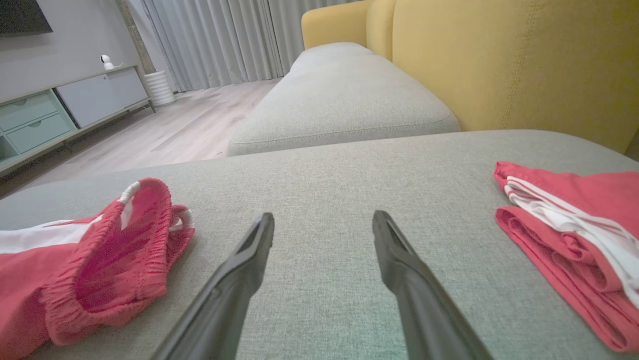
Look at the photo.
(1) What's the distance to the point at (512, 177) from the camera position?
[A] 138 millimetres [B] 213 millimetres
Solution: B
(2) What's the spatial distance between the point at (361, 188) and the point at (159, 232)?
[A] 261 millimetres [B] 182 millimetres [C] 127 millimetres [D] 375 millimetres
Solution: B
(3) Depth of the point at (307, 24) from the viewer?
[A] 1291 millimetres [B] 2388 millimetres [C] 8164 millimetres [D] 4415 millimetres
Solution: B
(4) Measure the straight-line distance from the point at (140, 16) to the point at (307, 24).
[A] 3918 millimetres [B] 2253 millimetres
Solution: B
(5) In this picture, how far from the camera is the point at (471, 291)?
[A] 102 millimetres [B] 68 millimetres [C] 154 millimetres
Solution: C
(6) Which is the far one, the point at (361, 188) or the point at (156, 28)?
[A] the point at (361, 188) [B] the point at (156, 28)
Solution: B
